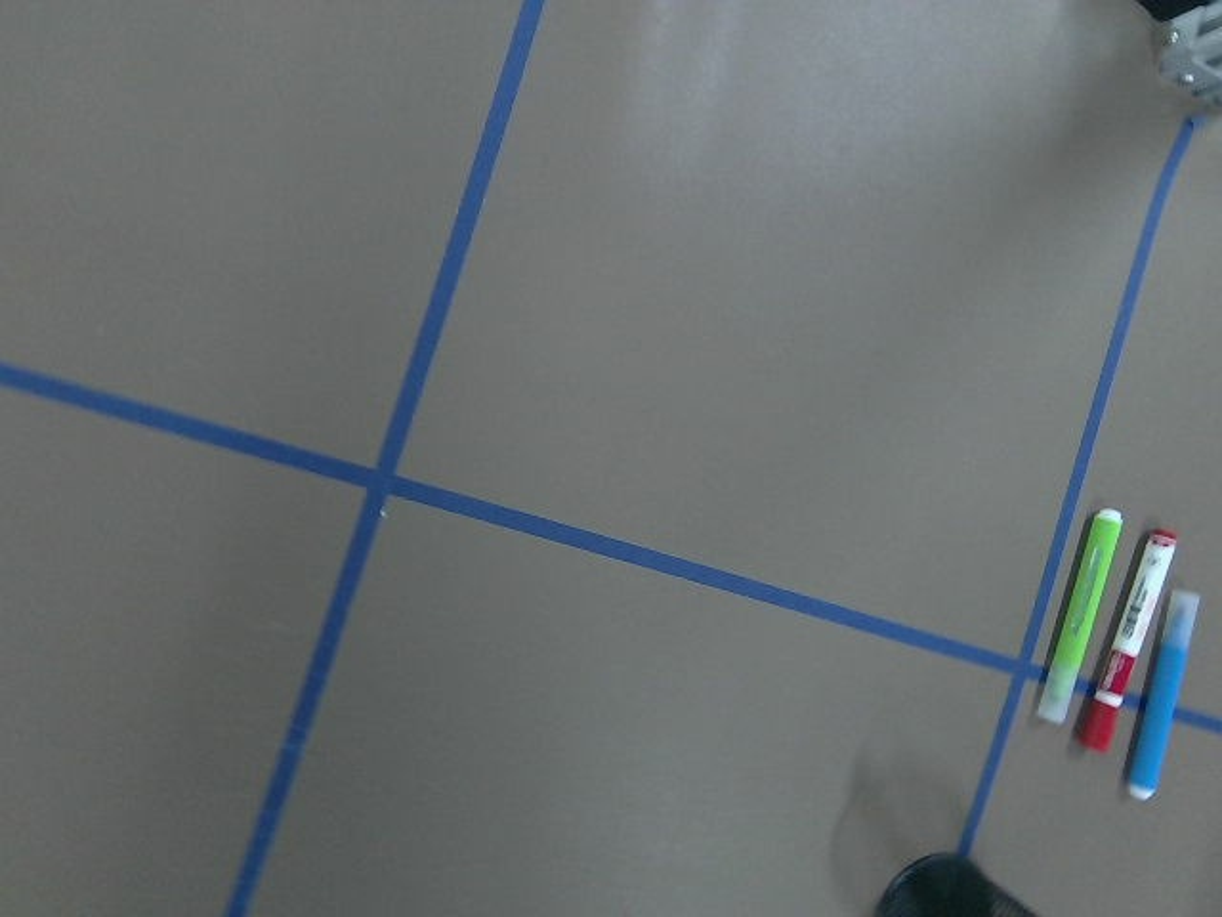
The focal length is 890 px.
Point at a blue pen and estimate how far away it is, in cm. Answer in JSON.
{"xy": [1180, 616], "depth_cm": 56.8}
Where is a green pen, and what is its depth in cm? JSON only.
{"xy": [1104, 530], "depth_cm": 54.5}
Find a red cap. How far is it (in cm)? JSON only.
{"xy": [1100, 721], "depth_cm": 55.3}
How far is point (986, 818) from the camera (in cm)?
54.7
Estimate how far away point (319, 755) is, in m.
0.44
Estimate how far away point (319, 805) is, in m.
0.44
